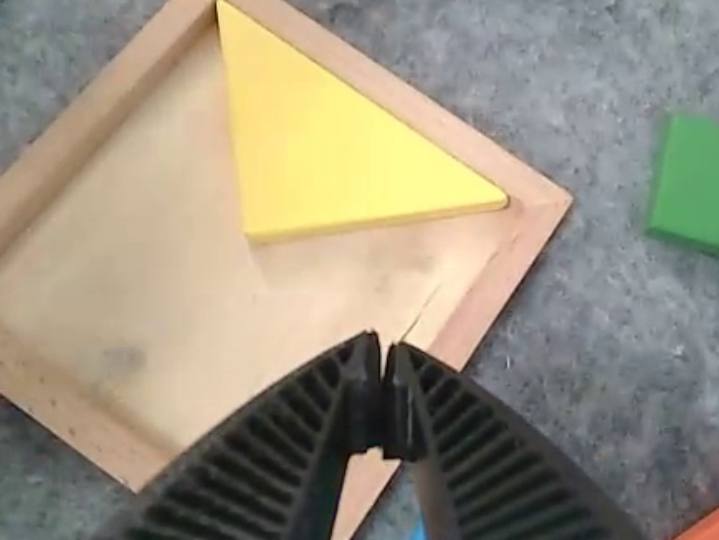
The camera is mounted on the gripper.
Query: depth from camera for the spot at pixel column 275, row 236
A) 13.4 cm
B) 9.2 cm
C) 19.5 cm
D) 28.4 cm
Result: C) 19.5 cm
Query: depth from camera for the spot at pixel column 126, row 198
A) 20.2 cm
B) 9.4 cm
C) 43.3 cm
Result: A) 20.2 cm
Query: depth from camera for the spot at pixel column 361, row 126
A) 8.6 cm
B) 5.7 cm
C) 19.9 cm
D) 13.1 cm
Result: C) 19.9 cm
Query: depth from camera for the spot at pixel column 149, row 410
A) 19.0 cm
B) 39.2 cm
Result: A) 19.0 cm
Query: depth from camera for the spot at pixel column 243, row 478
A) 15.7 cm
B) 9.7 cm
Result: B) 9.7 cm
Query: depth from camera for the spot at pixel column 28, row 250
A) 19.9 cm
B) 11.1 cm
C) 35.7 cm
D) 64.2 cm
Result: A) 19.9 cm
